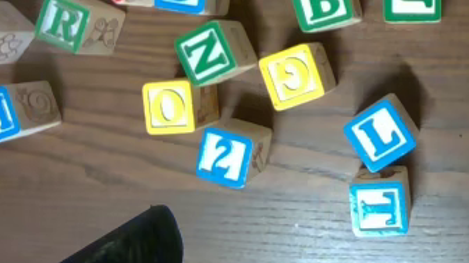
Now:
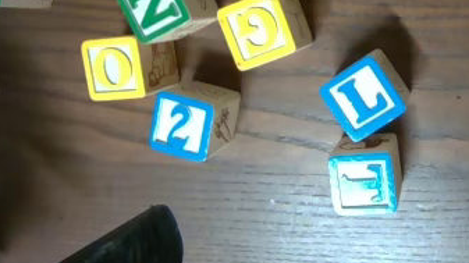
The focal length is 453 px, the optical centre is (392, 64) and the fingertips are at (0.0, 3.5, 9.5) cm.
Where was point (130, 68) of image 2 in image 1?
[183, 106]
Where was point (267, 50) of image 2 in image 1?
[300, 94]
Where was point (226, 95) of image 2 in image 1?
[260, 131]
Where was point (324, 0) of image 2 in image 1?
[347, 51]
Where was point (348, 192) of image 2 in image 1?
[365, 216]
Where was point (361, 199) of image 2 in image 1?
[376, 222]
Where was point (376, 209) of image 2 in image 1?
[390, 231]
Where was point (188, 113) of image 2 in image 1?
[230, 146]
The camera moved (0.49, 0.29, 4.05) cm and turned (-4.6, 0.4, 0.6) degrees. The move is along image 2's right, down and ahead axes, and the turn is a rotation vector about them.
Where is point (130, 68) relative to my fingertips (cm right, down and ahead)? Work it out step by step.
Same point in image 1: (183, 106)
Lens distortion: small
With the camera's turn undone = (183, 106) rotated by (4.6, -0.4, -0.6) degrees = (180, 72)
Parallax in x = 180 - 130 = 50 px
Pixels from centre = 180 - 392 = -212 px
Depth = (focal length * move right - pixels from centre * move ahead) / parallax = (453 * 0.49 - (-212) * 4.05) / 50 = (221.97 - (-858.6)) / 50 = 1080.57 / 50 = 21.6 cm
Right of the camera = (x - centre x) * depth / focal length = (130 - 392) * 21.6 / 453 = -12.5 cm
Down from the camera = (y - centre y) * depth / focal length = (68 - 64) * 21.6 / 453 = 0.2 cm
From the fingertips = (right, down, depth) - fingertips = (-12.5, 0.2, 21.6) - (0.0, 3.5, 9.5) = (-12.5, -3.3, 12.1) cm
Between the fingers? no
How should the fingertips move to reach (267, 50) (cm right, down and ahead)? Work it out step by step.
Same point in image 1: (300, 94)
Lens distortion: small
With the camera's turn undone = (300, 94) rotated by (4.6, -0.4, -0.6) degrees = (297, 59)
Parallax in x = 297 - 267 = 30 px
Pixels from centre = 297 - 392 = -95 px
Depth = (focal length * move right - pixels from centre * move ahead) / parallax = (453 * 0.49 - (-95) * 4.05) / 30 = (221.97 - (-384.75)) / 30 = 606.72 / 30 = 20.2 cm
Right of the camera = (x - centre x) * depth / focal length = (267 - 392) * 20.2 / 453 = -5.6 cm
Down from the camera = (y - centre y) * depth / focal length = (50 - 64) * 20.2 / 453 = -0.6 cm
From the fingertips = (right, down, depth) - fingertips = (-5.6, -0.6, 20.2) - (0.0, 3.5, 9.5) = (-5.6, -4.1, 10.7) cm
Between the fingers? no
